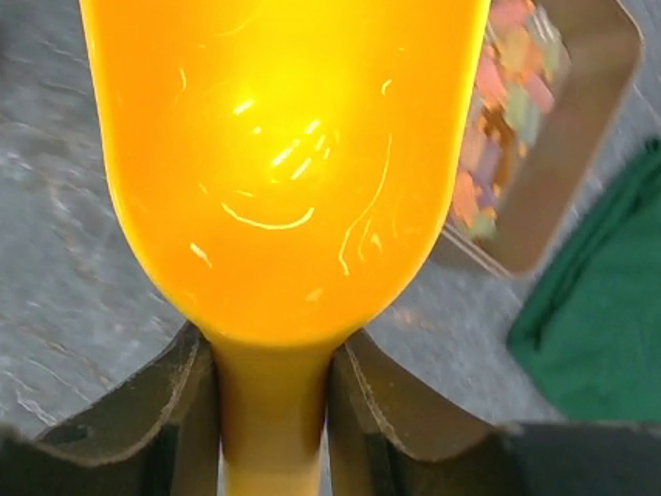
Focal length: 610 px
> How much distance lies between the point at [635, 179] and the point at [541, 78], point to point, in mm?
116 millimetres
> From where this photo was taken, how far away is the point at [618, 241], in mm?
456 millimetres
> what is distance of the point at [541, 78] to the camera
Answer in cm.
42.0 centimetres
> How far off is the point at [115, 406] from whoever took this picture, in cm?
8.5 centimetres
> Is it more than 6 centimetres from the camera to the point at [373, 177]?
Yep
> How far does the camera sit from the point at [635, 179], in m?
0.467 metres
